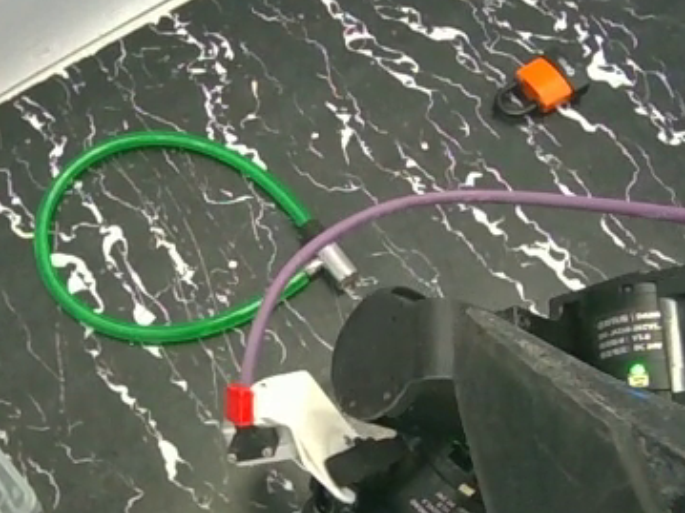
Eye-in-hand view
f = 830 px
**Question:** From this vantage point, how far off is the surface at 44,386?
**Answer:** Approximately 0.590 m.

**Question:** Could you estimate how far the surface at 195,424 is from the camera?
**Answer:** Approximately 0.584 m.

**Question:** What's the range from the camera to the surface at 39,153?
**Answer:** Approximately 0.679 m.

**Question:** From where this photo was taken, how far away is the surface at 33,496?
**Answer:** Approximately 0.533 m.

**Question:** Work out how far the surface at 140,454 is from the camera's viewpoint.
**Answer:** Approximately 0.573 m.

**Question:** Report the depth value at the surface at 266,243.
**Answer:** Approximately 0.651 m.

